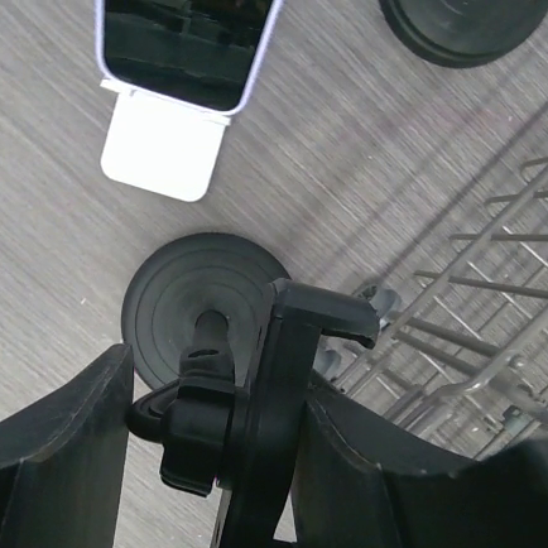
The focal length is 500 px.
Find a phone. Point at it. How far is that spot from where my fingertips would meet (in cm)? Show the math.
Where the fingertips would meet: pixel (207, 362), depth: about 14.9 cm
Phone: pixel (191, 51), depth: about 22.1 cm
Forward = object depth - fingertip depth = 22.1 - 14.9 = 7.2 cm
Right of the fingertips: about -0.9 cm
Down from the fingertips: about -13.1 cm
Straight-line distance = sqrt(forward^2 + right^2 + down^2) = sqrt(7.2^2 + (-0.9)^2 + (-13.1)^2) = 15.0 cm
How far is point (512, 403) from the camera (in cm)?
33.7
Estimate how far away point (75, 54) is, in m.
0.29
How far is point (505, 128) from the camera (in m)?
0.32
